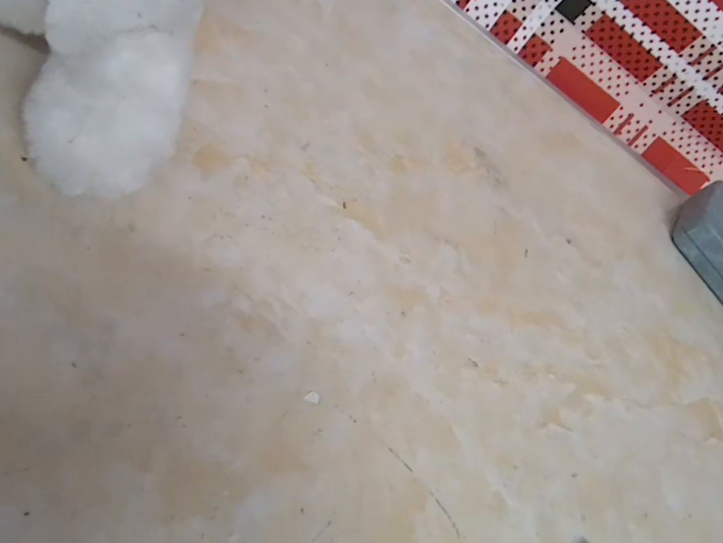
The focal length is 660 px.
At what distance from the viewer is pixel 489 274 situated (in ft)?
1.241

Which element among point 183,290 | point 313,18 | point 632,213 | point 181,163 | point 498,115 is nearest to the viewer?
point 183,290

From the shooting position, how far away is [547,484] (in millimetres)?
330

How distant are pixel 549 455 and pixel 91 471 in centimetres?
22.8

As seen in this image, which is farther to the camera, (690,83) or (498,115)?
(690,83)

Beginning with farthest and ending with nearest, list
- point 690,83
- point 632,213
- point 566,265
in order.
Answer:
point 690,83, point 632,213, point 566,265

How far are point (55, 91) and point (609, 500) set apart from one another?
0.319 meters

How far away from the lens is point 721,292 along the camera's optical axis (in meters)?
0.509

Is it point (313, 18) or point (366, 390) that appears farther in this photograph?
point (313, 18)

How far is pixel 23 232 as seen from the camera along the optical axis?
0.785 ft

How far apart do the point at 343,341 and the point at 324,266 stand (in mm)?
36

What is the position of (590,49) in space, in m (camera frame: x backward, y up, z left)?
(-0.551, 0.165, -0.184)

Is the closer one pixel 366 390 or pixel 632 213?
pixel 366 390

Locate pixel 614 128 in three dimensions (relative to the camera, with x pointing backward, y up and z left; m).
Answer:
(-0.588, 0.114, -0.218)

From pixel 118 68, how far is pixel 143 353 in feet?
0.312

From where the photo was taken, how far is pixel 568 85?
1.868 ft

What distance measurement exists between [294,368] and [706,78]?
1.468 feet

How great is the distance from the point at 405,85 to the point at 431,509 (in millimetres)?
240

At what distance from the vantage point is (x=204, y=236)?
0.283 m

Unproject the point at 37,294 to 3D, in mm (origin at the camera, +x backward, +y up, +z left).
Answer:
(-233, -8, 116)

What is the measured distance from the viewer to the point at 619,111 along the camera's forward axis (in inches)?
23.03

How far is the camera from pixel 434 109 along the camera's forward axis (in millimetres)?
421

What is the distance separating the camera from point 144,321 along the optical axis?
250 millimetres
